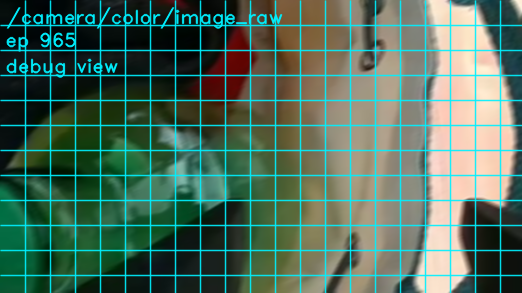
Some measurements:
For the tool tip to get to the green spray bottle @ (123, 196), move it two inches to the left, zero inches up and zero inches forward.
